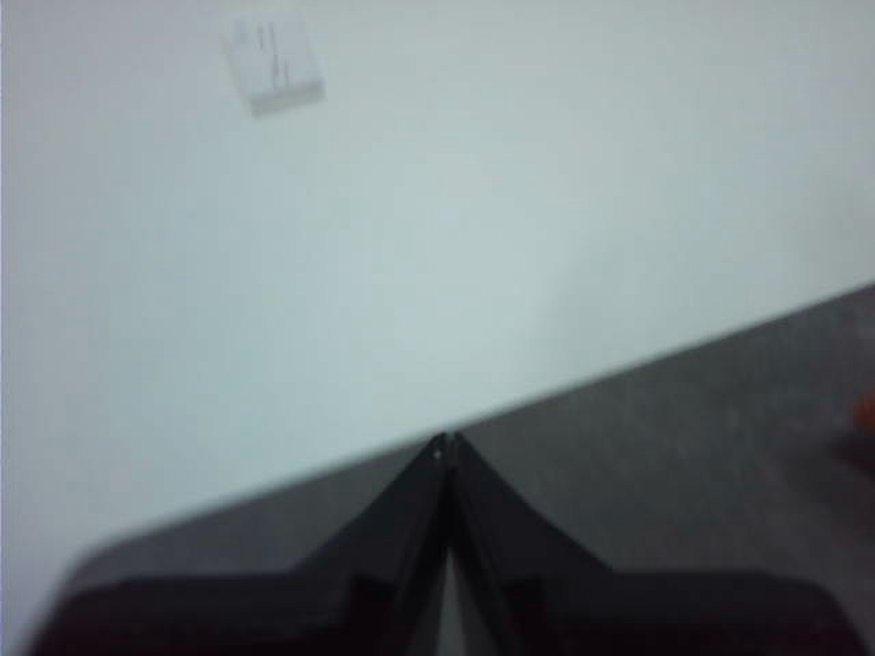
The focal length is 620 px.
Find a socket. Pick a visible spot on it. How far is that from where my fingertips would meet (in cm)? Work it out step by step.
Where the fingertips would meet: at (447, 454), depth ~ 13.3 cm
Socket: at (274, 66), depth ~ 69.8 cm
Forward = object depth - fingertip depth = 69.8 - 13.3 = 56.5 cm
Right of the fingertips ~ -19.4 cm
Down from the fingertips ~ -32.2 cm
Straight-line distance = sqrt(forward**2 + right**2 + down**2) = sqrt(56.5**2 + (-19.4)**2 + (-32.2)**2) = 67.9 cm
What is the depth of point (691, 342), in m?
0.920
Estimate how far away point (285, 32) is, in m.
0.693
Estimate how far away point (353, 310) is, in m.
0.797
